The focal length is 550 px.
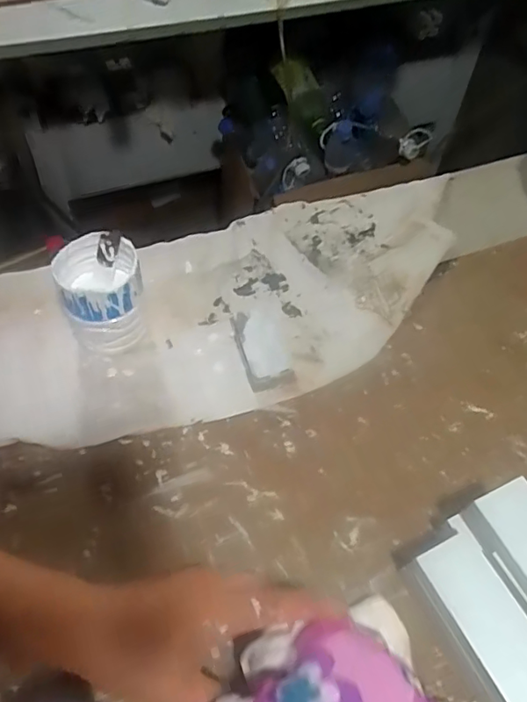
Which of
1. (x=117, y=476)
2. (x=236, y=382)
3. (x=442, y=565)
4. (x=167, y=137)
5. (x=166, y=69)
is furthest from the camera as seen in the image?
(x=167, y=137)

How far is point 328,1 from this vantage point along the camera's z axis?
2.955 ft

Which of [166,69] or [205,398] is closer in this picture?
[205,398]

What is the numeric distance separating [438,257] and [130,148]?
1.08 m

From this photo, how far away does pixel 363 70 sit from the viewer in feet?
3.85

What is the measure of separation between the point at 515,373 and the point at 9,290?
46.0 centimetres

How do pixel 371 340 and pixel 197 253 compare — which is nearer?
pixel 371 340

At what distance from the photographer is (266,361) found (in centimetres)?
44.0

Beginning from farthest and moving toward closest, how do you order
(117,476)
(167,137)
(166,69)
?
(167,137)
(166,69)
(117,476)

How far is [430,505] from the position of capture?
405mm

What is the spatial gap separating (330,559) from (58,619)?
0.18 meters

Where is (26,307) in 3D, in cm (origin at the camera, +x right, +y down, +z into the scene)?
(-21.4, -3.9, 49.3)

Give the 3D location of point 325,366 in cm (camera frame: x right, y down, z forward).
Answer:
(5.3, 1.3, 46.6)

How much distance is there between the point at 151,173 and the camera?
1.50 metres

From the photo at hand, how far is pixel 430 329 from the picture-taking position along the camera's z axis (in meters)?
0.50

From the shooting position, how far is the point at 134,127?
132.9 cm

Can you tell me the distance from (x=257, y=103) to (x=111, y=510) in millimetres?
1142

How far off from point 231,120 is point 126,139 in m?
0.27

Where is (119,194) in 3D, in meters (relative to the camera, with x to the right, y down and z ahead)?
(-0.427, -0.466, 1.622)

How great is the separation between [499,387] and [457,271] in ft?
0.43

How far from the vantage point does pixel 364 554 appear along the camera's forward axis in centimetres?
38.3

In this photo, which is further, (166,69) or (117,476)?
(166,69)

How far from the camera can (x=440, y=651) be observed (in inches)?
13.88
